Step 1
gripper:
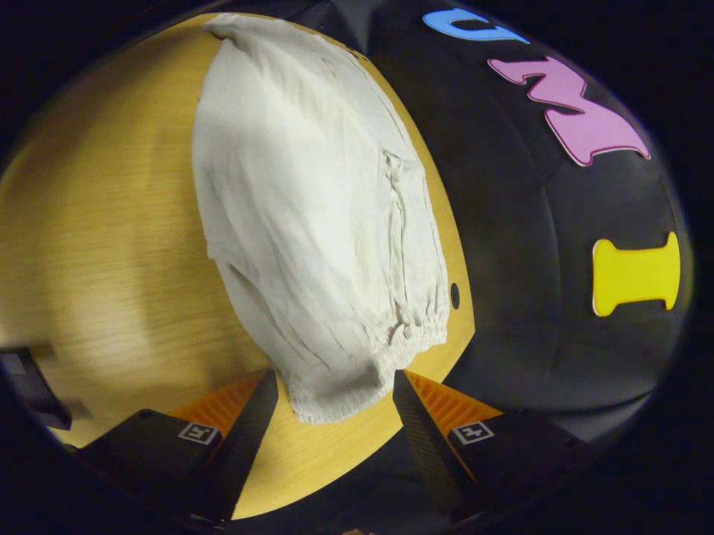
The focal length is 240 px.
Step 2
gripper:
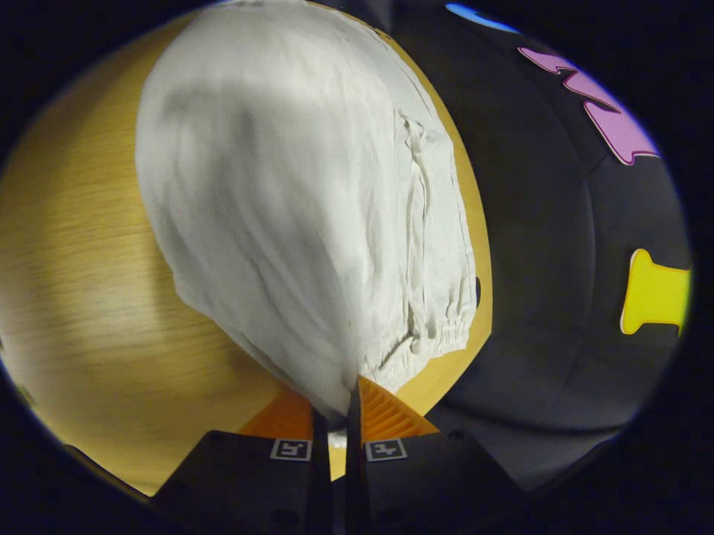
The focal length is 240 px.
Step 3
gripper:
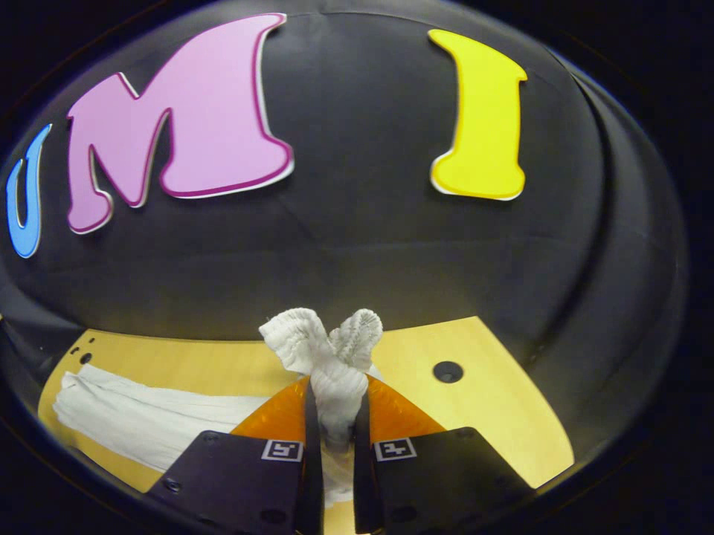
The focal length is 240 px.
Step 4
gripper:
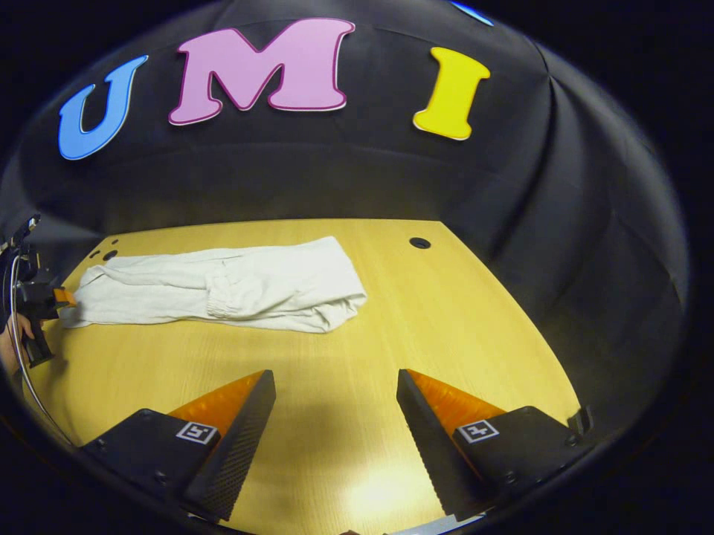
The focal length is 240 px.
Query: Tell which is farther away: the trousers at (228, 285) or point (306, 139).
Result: point (306, 139)
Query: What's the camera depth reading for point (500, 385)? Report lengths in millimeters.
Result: 265
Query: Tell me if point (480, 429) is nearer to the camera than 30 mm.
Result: No.
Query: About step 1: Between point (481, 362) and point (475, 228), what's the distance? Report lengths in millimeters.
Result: 431
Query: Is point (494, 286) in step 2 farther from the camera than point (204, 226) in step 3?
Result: Yes.
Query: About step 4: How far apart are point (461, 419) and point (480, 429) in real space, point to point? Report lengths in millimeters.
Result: 17
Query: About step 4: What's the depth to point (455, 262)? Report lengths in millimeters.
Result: 536
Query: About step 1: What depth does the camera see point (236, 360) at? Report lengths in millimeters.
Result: 133
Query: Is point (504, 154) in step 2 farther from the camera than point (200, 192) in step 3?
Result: Yes.
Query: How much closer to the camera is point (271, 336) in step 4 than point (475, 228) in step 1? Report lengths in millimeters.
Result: 242
